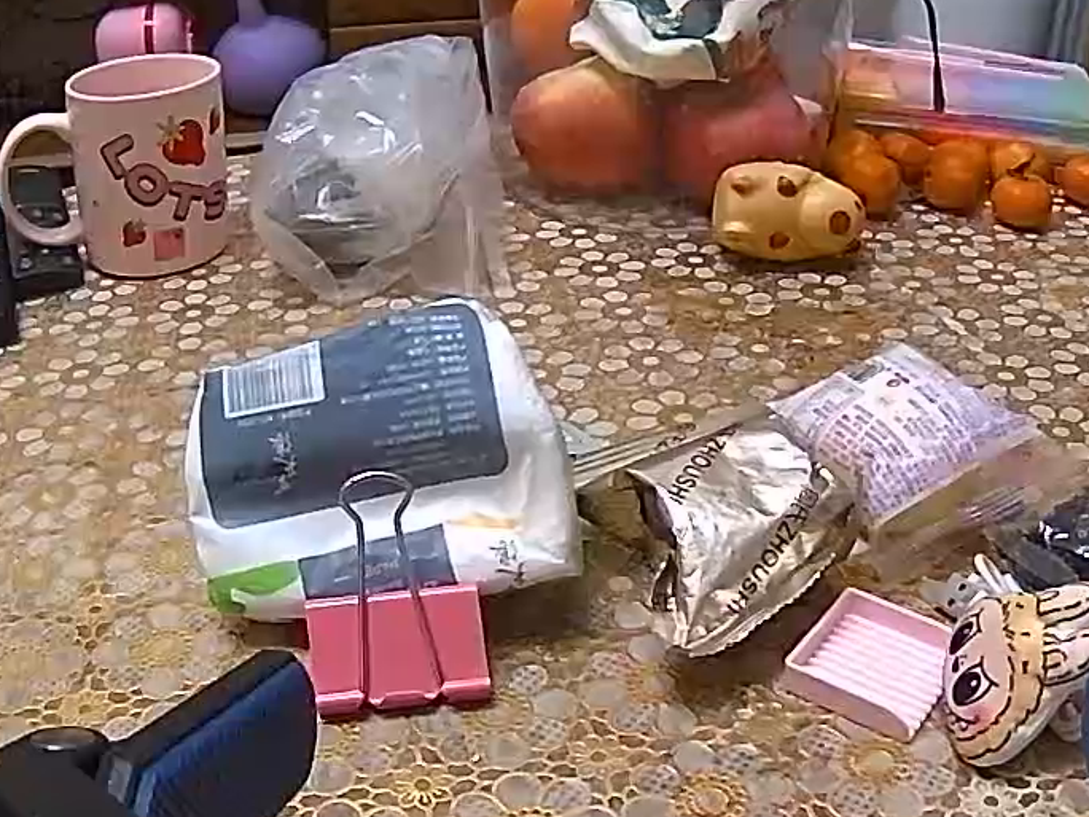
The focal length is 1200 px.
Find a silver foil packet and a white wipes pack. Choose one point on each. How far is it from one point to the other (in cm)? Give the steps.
Silver foil packet: pixel (747, 534), depth ≈ 34.7 cm
White wipes pack: pixel (373, 456), depth ≈ 33.2 cm
Gap across the image ≈ 10.9 cm
Depth gap = 34.7 - 33.2 = 1.5 cm
Straight-line distance = √(gap across the image² + depth gap²) = √(10.9² + 1.5²) = 11.0 cm
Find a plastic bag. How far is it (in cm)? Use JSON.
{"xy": [381, 166], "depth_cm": 51.8}
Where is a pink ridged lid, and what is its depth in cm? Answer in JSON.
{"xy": [863, 663], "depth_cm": 34.5}
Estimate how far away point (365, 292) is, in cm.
53.5
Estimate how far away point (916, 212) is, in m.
0.660
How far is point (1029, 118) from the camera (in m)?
0.684
